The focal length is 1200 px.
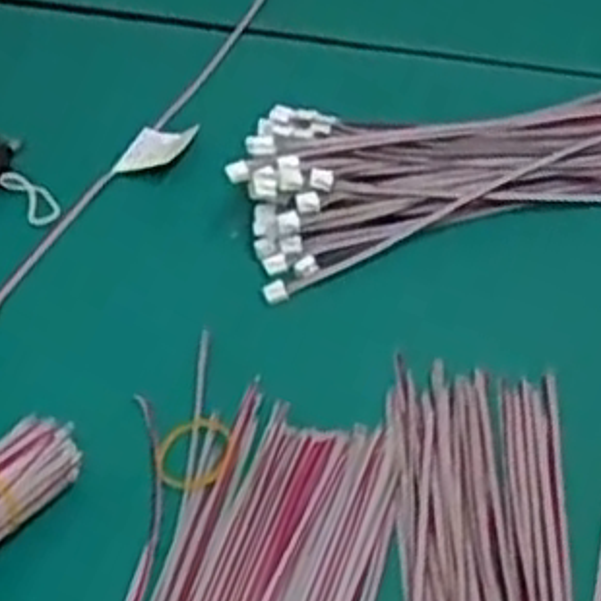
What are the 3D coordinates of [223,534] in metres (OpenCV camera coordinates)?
(-0.028, 0.087, 0.449)

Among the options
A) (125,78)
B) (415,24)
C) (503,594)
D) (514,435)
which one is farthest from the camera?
(415,24)

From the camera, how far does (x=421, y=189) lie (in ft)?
1.78

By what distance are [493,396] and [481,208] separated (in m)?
0.10

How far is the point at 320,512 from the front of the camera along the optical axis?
45.4 cm

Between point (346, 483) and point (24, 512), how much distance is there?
4.76 inches

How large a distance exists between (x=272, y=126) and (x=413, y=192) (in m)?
0.07

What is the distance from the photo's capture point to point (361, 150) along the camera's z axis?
548mm

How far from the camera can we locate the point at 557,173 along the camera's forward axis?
1.806 feet

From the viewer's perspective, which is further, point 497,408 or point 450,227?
point 450,227

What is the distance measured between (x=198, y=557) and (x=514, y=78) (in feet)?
1.04

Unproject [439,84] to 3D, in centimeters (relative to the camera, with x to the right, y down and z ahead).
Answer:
(7.4, -11.6, 63.8)

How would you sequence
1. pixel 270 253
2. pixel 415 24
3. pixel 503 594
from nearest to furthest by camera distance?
pixel 503 594
pixel 270 253
pixel 415 24

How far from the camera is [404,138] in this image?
54.9cm

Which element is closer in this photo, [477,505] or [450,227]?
[477,505]

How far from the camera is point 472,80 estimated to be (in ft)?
2.08

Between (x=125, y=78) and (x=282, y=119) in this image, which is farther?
(x=125, y=78)

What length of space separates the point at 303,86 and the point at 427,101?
69 millimetres

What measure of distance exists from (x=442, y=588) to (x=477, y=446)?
64mm

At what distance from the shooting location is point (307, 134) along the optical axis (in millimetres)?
547

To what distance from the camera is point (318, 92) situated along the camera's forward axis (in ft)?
2.17

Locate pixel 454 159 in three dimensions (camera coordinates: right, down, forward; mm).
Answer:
(71, -65, 549)

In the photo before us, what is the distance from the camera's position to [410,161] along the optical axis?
21.50 inches
